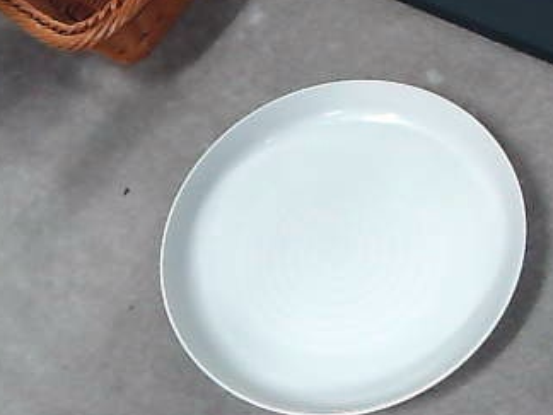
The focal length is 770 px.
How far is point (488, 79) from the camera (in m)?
0.411
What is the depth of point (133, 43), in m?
0.485
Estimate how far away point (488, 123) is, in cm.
40.1
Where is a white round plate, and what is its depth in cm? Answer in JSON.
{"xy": [345, 241], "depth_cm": 39.9}
